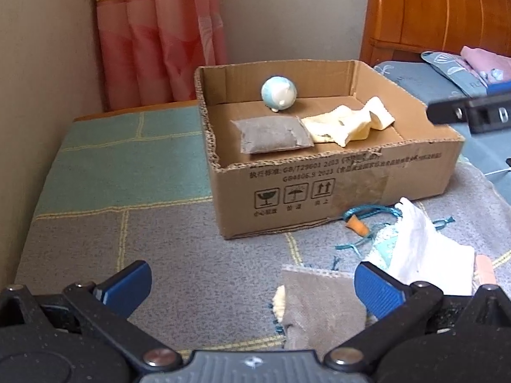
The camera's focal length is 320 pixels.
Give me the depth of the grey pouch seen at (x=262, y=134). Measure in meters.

Approx. 0.330 m.

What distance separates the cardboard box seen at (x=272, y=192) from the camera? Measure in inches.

Approx. 9.6 in.

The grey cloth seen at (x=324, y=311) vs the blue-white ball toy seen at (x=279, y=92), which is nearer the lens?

The grey cloth.

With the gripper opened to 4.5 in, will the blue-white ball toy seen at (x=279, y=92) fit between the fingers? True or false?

True.

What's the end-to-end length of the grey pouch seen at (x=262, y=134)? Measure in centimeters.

Approx. 7.3 cm.

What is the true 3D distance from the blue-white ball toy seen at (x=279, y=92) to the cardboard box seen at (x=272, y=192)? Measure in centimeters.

Approx. 20.0 cm.

